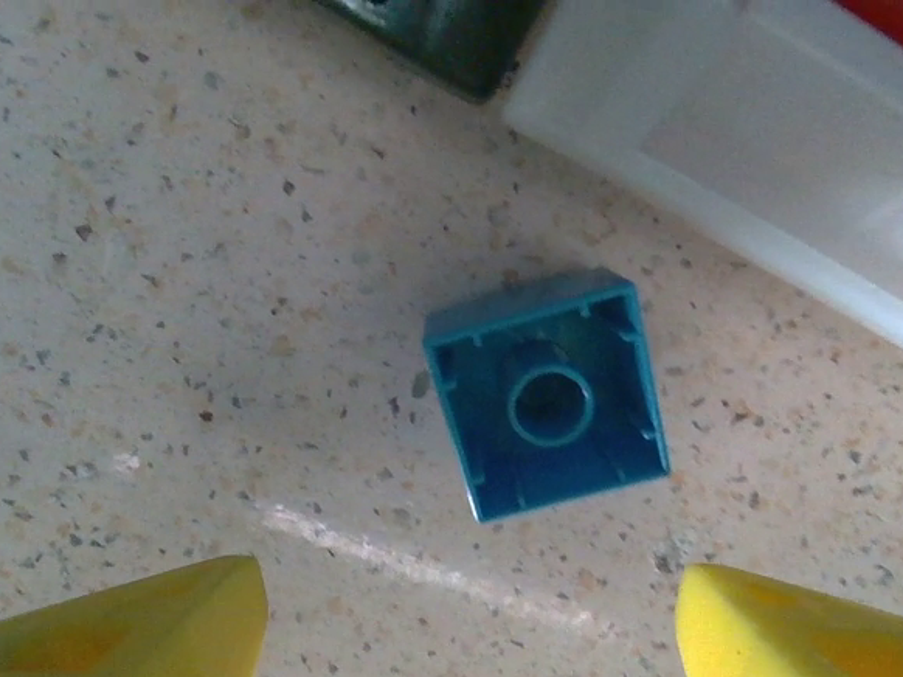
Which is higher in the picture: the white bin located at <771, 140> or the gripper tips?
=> the white bin located at <771, 140>
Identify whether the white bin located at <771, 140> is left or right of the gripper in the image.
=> right
